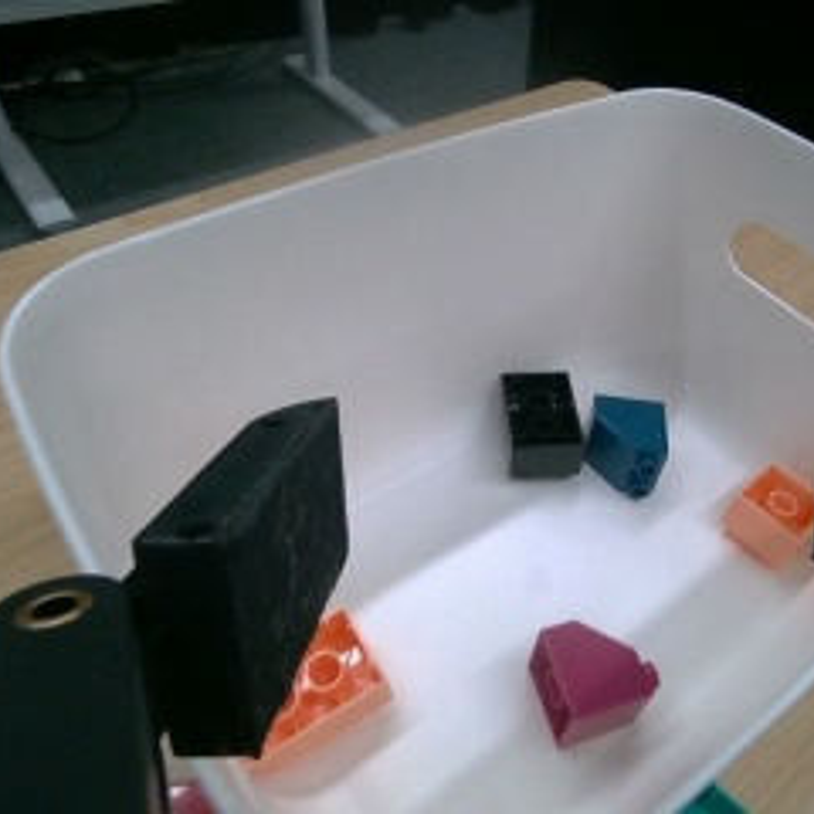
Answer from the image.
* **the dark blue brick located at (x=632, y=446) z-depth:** 308 mm
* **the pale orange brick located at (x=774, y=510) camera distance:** 305 mm
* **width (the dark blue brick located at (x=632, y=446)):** 35 mm
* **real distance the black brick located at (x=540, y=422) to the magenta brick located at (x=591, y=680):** 119 mm
